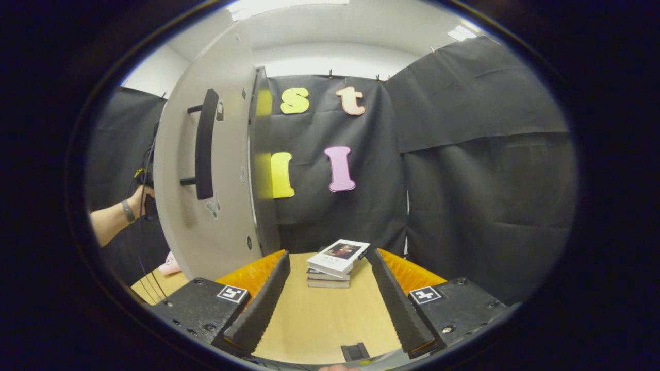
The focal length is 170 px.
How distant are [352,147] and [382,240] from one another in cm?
80.7

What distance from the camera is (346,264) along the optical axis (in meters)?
0.665

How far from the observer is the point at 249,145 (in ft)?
1.459

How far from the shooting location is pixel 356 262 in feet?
2.353

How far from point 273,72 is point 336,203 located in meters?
1.380

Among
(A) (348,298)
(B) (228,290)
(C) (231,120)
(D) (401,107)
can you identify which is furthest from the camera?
(D) (401,107)

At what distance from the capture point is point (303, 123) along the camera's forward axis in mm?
1081

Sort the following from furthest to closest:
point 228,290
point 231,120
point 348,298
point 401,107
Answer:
point 401,107 → point 348,298 → point 231,120 → point 228,290

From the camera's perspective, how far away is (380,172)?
1155 millimetres

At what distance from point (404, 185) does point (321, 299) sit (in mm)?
1010

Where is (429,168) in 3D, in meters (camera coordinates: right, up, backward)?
(0.614, 0.145, -0.890)

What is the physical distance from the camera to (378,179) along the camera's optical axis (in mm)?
1157

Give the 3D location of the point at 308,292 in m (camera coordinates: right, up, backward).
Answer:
(-0.098, -0.504, -0.574)

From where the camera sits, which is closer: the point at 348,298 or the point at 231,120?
the point at 231,120

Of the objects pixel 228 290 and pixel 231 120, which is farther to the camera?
pixel 231 120

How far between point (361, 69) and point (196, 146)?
162.6 centimetres

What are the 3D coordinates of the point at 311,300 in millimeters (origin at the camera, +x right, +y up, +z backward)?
(-77, -508, -520)

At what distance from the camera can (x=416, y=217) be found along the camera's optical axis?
105.3cm

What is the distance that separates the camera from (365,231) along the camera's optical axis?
1153 millimetres

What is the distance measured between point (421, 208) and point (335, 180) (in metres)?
0.636

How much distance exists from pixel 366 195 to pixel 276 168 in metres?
0.654

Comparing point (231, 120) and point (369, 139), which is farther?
point (369, 139)

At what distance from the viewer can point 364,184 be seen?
1.151 m
